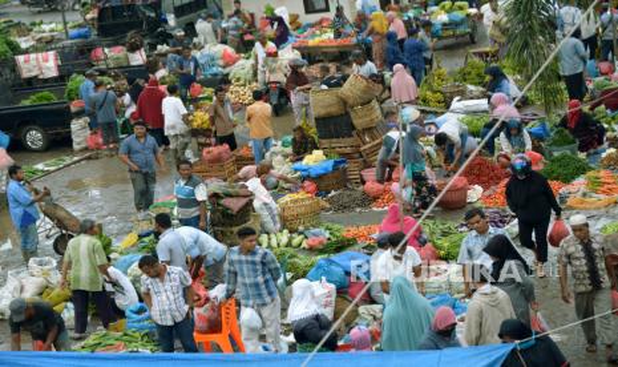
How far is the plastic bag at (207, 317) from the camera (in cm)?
1202.0
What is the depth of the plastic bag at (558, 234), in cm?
1276.6
